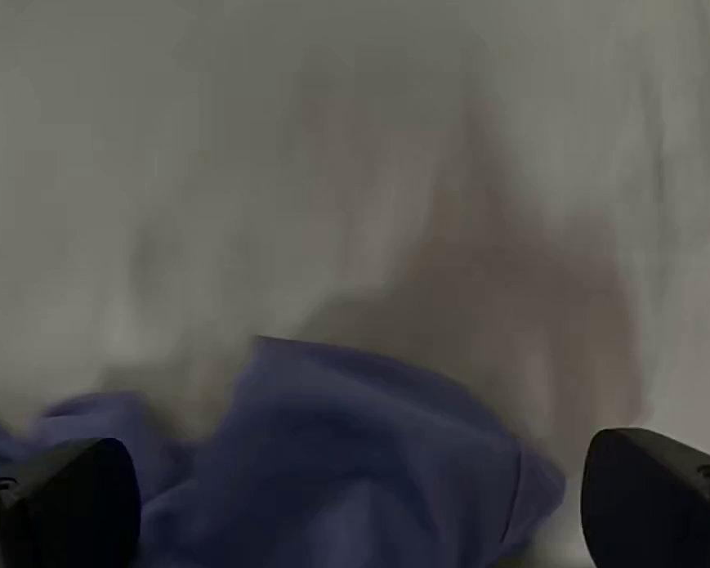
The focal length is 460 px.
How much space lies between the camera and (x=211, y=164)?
5.86 inches

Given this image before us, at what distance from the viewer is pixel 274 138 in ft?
0.468

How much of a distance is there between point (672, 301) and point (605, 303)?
0.019 meters

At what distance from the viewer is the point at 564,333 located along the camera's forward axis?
11.2 cm

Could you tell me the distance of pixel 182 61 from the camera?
0.530 feet

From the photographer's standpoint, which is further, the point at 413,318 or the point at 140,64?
the point at 140,64

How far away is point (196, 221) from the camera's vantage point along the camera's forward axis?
14.7 centimetres

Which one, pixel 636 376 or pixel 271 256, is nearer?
pixel 636 376

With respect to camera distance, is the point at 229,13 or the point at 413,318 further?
the point at 229,13

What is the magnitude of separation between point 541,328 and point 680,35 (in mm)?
102

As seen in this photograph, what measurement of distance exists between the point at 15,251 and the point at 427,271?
184 mm

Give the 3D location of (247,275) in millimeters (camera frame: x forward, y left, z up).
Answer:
(139, 32, 2)

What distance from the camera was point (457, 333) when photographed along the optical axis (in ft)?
0.391

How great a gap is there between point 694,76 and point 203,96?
0.545 ft

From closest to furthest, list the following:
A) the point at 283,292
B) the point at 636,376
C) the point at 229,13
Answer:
1. the point at 636,376
2. the point at 283,292
3. the point at 229,13

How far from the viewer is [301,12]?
0.148 meters

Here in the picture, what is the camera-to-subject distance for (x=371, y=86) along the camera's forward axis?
0.135 m

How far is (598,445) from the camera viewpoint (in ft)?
0.212

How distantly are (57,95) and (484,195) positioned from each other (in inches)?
8.10

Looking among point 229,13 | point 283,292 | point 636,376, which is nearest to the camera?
point 636,376

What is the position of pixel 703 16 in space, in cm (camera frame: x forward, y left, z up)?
(10.5, -11.4, 8.2)

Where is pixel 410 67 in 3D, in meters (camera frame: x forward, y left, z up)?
(0.132, -0.017, 0.067)

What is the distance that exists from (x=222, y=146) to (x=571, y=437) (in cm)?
13.8
